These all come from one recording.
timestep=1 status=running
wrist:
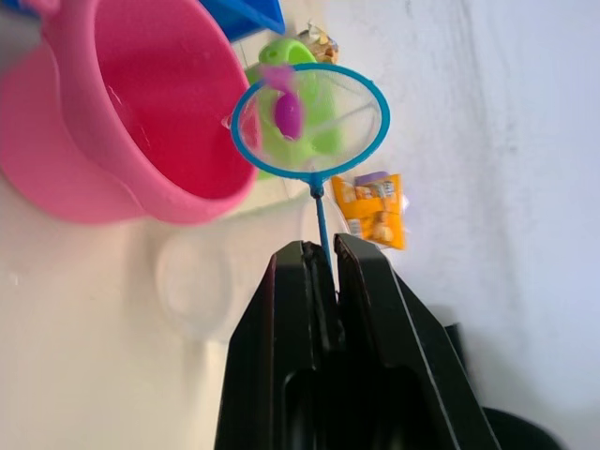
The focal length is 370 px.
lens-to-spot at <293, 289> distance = 2.7 inches
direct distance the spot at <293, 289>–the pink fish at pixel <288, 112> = 4.7 inches
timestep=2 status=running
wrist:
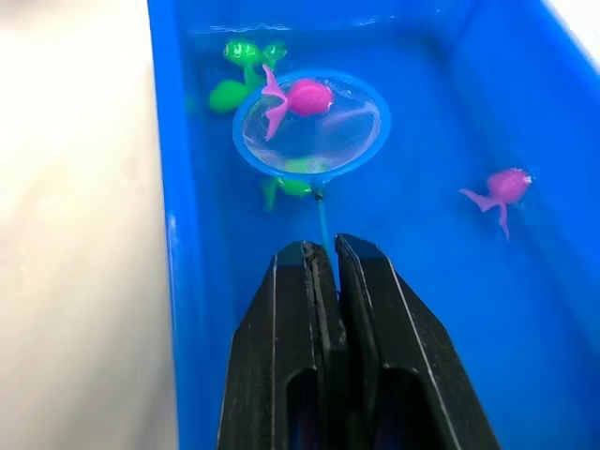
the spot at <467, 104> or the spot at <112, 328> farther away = the spot at <467, 104>
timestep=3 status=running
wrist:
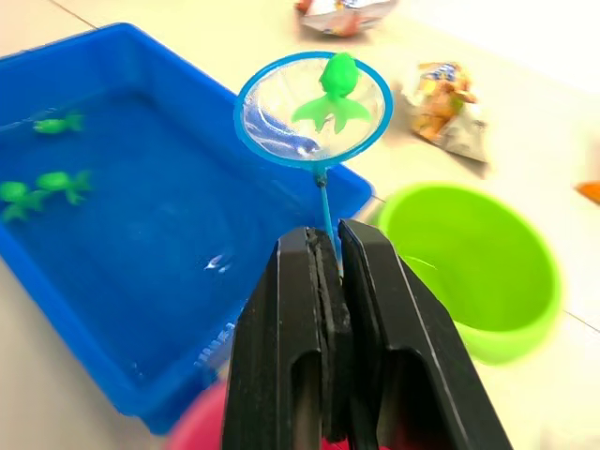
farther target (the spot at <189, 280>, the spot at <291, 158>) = the spot at <189, 280>
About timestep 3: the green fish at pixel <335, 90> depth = 6.9 inches
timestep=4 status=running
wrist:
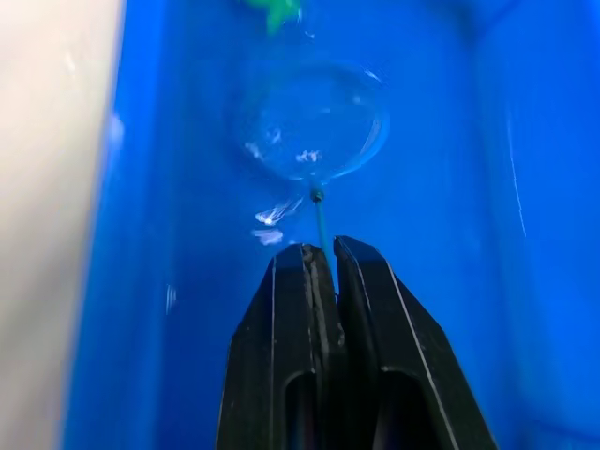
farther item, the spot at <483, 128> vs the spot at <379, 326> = the spot at <483, 128>
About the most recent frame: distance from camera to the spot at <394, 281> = 2.7 inches
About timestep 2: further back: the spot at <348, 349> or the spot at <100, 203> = the spot at <100, 203>
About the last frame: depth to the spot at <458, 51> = 7.0 inches
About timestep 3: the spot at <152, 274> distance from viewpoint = 10.2 inches
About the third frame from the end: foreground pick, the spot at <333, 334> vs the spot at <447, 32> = the spot at <333, 334>
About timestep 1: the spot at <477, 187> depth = 31.3 inches
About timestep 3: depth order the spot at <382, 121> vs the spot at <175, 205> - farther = the spot at <175, 205>
